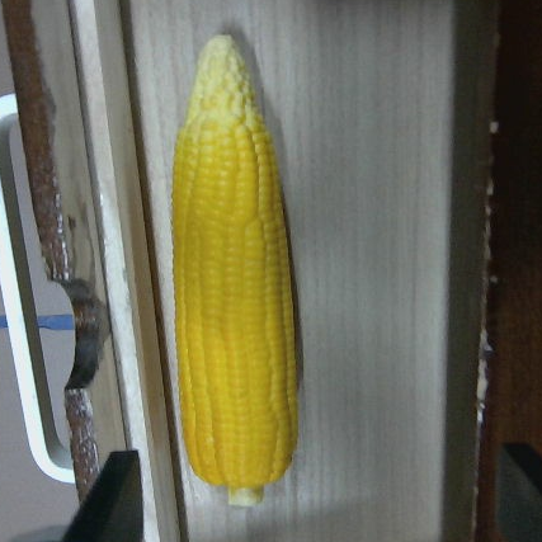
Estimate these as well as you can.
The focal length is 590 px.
<question>In this image, is the corn less than 3.3 centimetres from the tips of the fingers? Write 1 for yes and 0 for no.</question>
<answer>0</answer>
